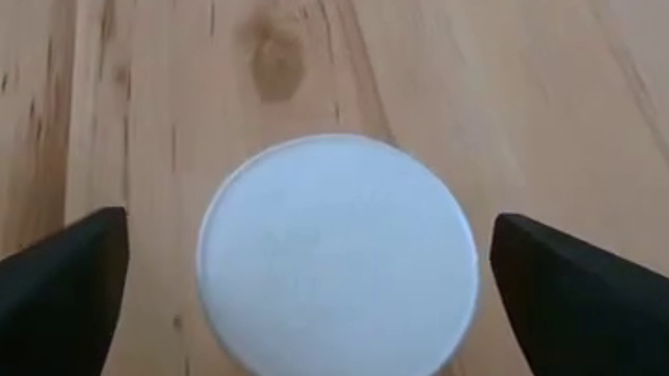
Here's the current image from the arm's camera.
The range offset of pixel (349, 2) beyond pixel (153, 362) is 5.5 centimeters.
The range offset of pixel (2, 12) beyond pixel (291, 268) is 9.0 centimeters.
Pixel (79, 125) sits 17.0 centimeters from the camera.
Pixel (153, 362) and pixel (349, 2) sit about 12.8 centimeters from each other.
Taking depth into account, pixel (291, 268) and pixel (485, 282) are 8.3 centimeters apart.
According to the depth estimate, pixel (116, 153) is 16.8 centimeters from the camera.
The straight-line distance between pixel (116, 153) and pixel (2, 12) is 6.9 centimeters.
